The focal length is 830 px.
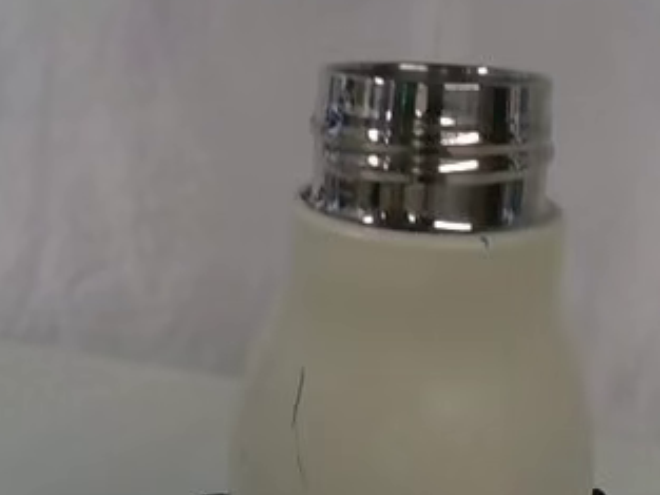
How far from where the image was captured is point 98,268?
2.008 feet

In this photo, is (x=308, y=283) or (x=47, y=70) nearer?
(x=308, y=283)

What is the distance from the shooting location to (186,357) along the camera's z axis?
0.607 metres

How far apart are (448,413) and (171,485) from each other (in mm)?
314

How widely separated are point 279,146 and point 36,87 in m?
0.183

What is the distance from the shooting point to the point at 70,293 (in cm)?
62.6

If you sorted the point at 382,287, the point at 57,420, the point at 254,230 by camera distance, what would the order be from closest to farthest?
the point at 382,287, the point at 57,420, the point at 254,230

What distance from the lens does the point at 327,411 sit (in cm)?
13.4

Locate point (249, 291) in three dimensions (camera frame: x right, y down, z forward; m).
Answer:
(-0.055, 0.031, 0.578)

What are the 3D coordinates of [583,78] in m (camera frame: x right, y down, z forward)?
(0.148, -0.099, 0.480)

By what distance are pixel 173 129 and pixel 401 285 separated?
1.506 ft

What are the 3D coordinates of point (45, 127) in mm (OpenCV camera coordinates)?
(-200, -85, 595)

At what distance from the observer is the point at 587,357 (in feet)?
1.703

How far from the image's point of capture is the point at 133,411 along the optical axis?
48.6 cm

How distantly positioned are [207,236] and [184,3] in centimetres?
15.6

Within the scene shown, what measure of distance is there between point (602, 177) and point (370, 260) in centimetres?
39.6

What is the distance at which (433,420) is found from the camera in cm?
13.0

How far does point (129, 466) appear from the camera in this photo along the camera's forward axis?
43.1 cm

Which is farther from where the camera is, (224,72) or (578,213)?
(224,72)

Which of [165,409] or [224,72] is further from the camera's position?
[224,72]

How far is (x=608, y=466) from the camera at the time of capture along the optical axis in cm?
43.9

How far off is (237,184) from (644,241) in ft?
0.863

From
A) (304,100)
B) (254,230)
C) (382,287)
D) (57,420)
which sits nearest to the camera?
(382,287)
